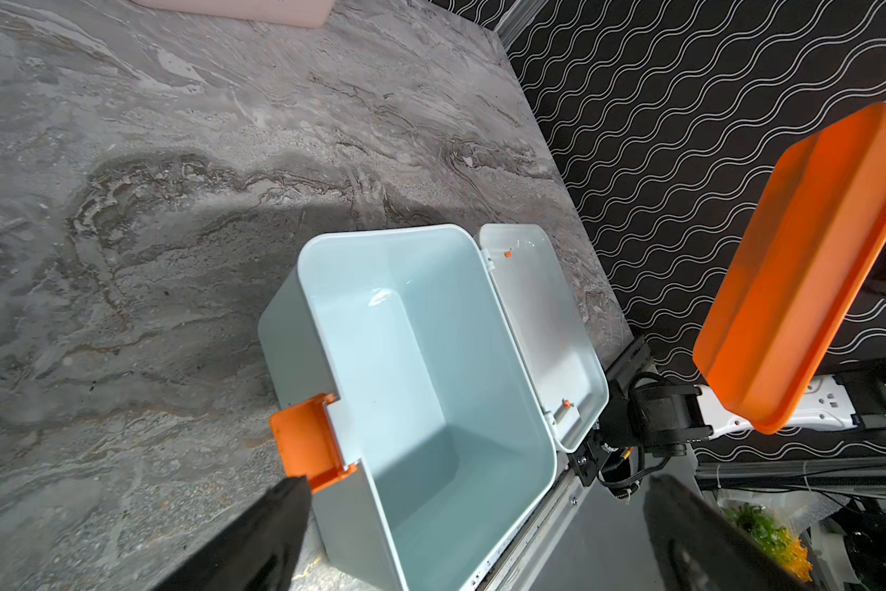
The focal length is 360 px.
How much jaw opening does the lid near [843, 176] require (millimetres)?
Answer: 97 millimetres wide.
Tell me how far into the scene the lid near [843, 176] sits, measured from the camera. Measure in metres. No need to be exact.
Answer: Maybe 0.23 metres.
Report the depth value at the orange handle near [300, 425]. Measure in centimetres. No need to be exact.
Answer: Looks like 19 centimetres.
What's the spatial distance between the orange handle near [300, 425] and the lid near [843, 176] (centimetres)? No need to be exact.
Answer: Roughly 36 centimetres in a straight line.
